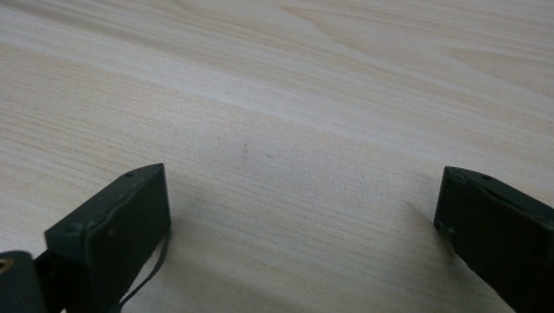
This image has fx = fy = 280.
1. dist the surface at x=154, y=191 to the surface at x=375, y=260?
7.5 cm
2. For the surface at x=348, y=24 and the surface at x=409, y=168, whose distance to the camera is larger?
The surface at x=348, y=24
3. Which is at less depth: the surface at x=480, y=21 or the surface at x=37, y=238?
The surface at x=37, y=238
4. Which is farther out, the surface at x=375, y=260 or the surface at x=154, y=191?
The surface at x=375, y=260
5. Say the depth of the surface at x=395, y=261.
9.7 cm
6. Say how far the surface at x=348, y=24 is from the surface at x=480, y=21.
7.5 cm
